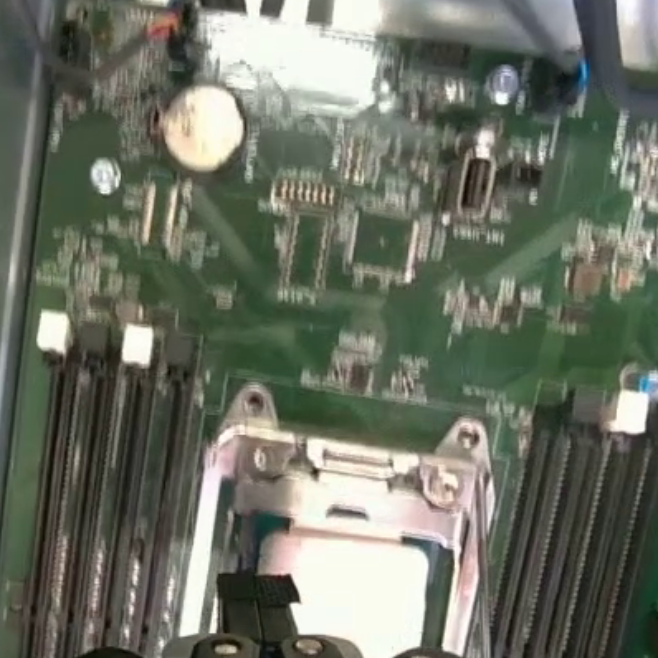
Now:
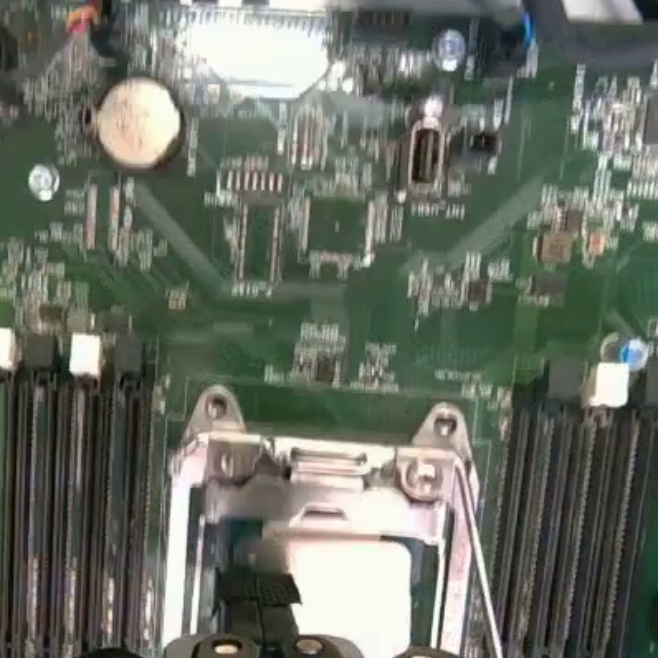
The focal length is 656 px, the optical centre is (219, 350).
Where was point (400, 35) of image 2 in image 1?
[459, 66]
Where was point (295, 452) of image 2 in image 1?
[325, 452]
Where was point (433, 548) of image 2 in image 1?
[449, 552]
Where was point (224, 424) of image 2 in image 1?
[259, 421]
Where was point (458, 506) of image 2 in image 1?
[474, 516]
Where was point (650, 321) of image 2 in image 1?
out of view
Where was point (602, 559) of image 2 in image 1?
[605, 576]
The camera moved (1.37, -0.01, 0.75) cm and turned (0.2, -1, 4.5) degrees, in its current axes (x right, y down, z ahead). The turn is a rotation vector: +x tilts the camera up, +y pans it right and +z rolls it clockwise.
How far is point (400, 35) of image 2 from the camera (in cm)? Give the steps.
Match in image 1: (459, 66)
Lens distortion: small
Without the rotation = (459, 66) rotated by (-0.2, 1, -4.5) degrees = (449, 48)
Parallax in x = 449 - 400 = 49 px
Pixels from centre = 449 - 219 = 230 px
Depth = (focal length * move right - pixels from centre * move ahead) / parallax = (656 * 1.37 - 230 * 0.75) / 49 = (898.72 - 172.5) / 49 = 726.22 / 49 = 14.8 cm
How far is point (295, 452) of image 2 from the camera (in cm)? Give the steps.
Match in image 1: (325, 452)
Lens distortion: small
Without the rotation = (325, 452) rotated by (-0.2, 1, -4.5) degrees = (345, 446)
Parallax in x = 345 - 295 = 50 px
Pixels from centre = 345 - 219 = 126 px
Depth = (focal length * move right - pixels from centre * move ahead) / parallax = (656 * 1.37 - 126 * 0.75) / 50 = (898.72 - 94.5) / 50 = 804.22 / 50 = 16.1 cm
